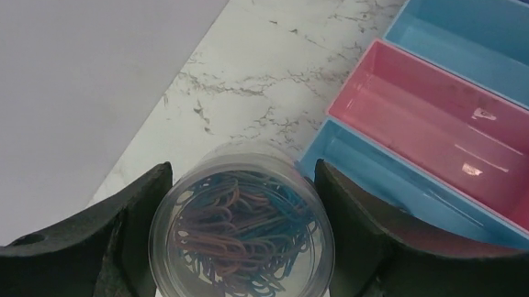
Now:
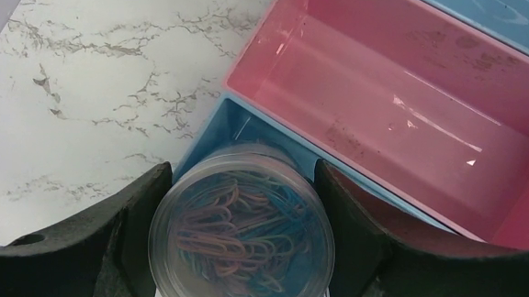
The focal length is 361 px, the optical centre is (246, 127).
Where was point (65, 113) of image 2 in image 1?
[212, 130]
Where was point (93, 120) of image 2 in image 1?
[230, 135]
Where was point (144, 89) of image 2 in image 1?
[264, 117]
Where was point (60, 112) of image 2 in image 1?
[209, 129]
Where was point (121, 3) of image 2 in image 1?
[251, 63]
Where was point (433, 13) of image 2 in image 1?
[446, 73]
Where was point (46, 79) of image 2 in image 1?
[201, 109]
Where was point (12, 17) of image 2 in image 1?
[181, 71]
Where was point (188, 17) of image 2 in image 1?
[294, 73]
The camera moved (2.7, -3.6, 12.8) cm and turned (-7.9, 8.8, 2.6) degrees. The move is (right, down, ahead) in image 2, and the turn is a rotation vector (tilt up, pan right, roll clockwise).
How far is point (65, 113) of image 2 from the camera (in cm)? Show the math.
Match in image 1: (212, 130)
Lens distortion: small
Corrected for the turn = (212, 130) rotated by (7.9, -8.8, -2.6) degrees = (153, 82)
Disparity in x = 153 − 65 = 88 px
Pixels from centre = 153 − 246 = -93 px
Depth = (focal length × move right − pixels from centre × move ahead) ÷ disparity = (361 × 2.7 − (-93) × 12.8) ÷ 88 = (974.7 − (-1190.4)) ÷ 88 = 2165.1 ÷ 88 = 24.6 cm
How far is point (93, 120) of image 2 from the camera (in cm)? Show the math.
Match in image 1: (230, 135)
Lens distortion: small
Corrected for the turn = (230, 135) rotated by (7.9, -8.8, -2.6) degrees = (173, 87)
Disparity in x = 173 − 93 = 80 px
Pixels from centre = 173 − 246 = -73 px
Depth = (focal length × move right − pixels from centre × move ahead) ÷ disparity = (361 × 2.7 − (-73) × 12.8) ÷ 80 = (974.7 − (-934.4)) ÷ 80 = 1909.1 ÷ 80 = 23.9 cm
